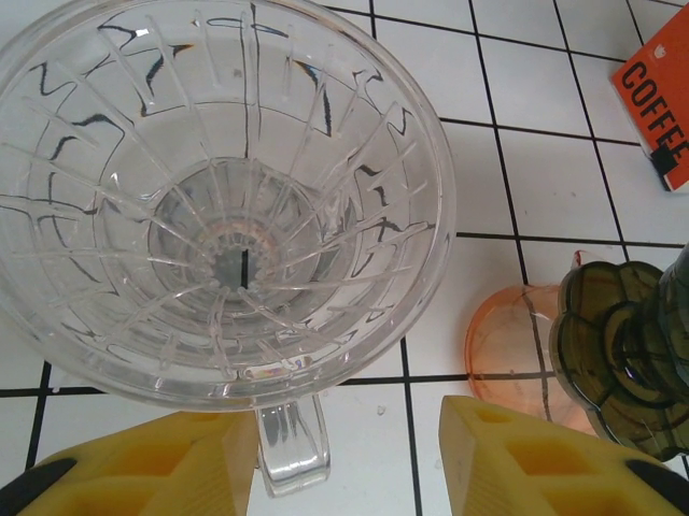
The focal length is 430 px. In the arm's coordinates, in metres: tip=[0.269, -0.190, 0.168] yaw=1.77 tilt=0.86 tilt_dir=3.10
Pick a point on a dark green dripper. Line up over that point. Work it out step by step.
Dark green dripper: pixel (620, 330)
Spot straight below the gripper: (268, 419)
Gap right in the image ≈ 0.148 m
Gap up in the image ≈ 0.039 m
Image right, in the arm's axes = (cos(yaw), sin(yaw)) = (cos(1.77), sin(1.77)) = (-0.198, 0.980)
Image up, in the arm's axes = (-sin(yaw), cos(yaw)) = (-0.980, -0.198)
Move = gap right * image right + gap up * image up = 0.148 * (-0.198, 0.980) + 0.039 * (-0.980, -0.198) = (-0.068, 0.137) m
Goal = tip + move = (0.269, -0.190) + (-0.068, 0.137) = (0.201, -0.053) m
Length of the move = sqrt((-0.068)^2 + 0.137^2) = 0.153 m
Lined up before moving (within 0.02 m)? 0.153 >= 0.02, so no
